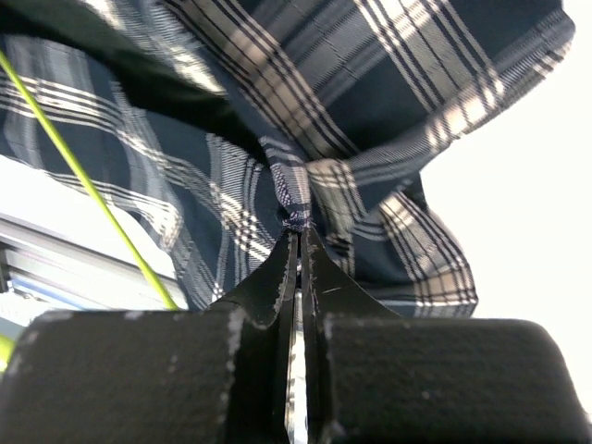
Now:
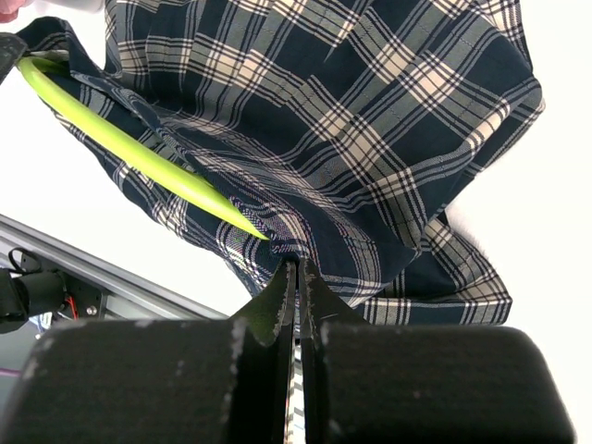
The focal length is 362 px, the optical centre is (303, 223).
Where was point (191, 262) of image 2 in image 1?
[100, 245]
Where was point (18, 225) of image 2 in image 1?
out of view
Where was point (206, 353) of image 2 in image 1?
on the gripper
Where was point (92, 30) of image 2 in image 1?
out of view
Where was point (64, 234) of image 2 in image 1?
out of view
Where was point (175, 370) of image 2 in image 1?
on the gripper
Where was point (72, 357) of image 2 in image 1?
on the gripper
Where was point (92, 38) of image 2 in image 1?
out of view
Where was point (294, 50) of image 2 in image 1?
out of view
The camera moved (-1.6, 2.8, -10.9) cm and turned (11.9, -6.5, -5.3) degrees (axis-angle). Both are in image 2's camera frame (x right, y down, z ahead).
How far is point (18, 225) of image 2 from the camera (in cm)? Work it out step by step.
Same point in image 1: out of view, so can't triangulate
Estimated depth ≈ 60.5 cm
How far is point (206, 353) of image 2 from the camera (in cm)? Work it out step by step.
Same point in image 1: it moves with the camera, so can't triangulate
Estimated depth ≈ 3.5 cm
